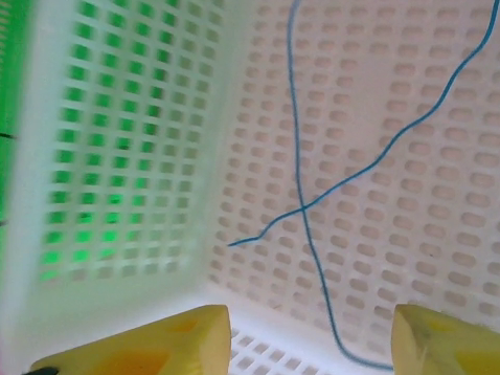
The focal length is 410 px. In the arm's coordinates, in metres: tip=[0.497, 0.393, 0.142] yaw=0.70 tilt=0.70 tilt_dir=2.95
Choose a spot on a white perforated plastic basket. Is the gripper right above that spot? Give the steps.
White perforated plastic basket: at (499, 219)
Going straight down, the gripper lands at: (425, 261)
Offset right in the image ≈ 0.034 m
Offset up in the image ≈ 0.021 m
Image right, in the arm's axes = (cos(yaw), sin(yaw)) = (cos(0.70), sin(0.70)) = (0.765, 0.644)
Image up, in the arm's axes = (-sin(yaw), cos(yaw)) = (-0.644, 0.765)
Move = offset right × image right + offset up × image up = 0.034 × (0.765, 0.644) + 0.021 × (-0.644, 0.765) = (0.012, 0.038) m
Goal = tip + move = (0.497, 0.393) + (0.012, 0.038) = (0.509, 0.431) m
Length of the move = √(0.012² + 0.038²) = 0.040 m
Lined up (within 0.02 m)? 0.040 ≥ 0.02, so no
